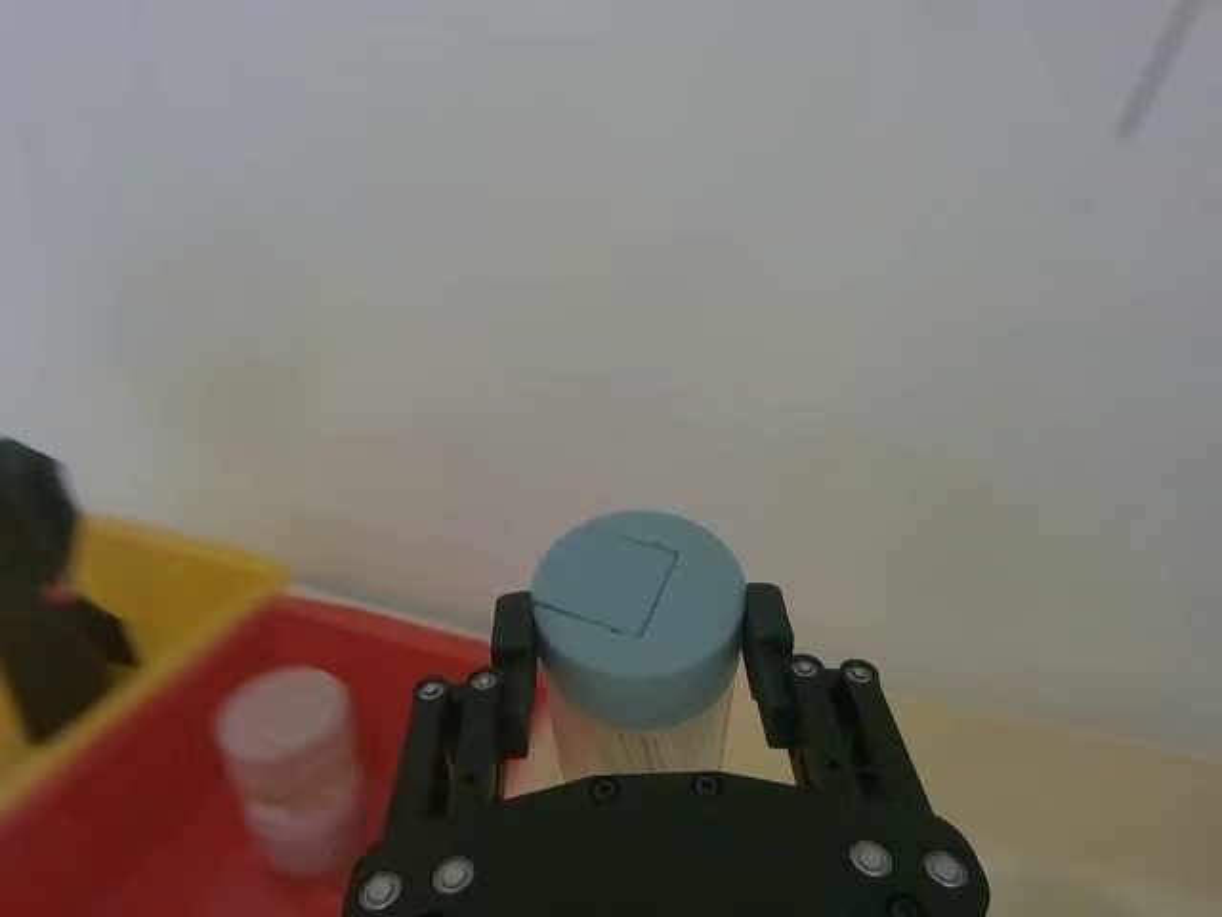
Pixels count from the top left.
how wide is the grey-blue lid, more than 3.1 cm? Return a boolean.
true

